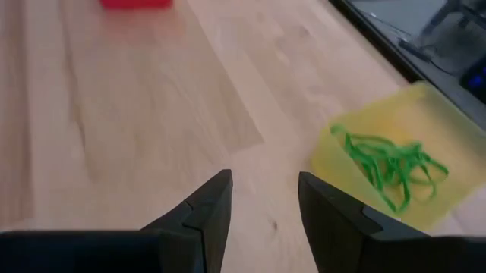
How far would the fingers have to move in a straight line to touch the yellow basket near [345, 171]? I estimate 155 millimeters.
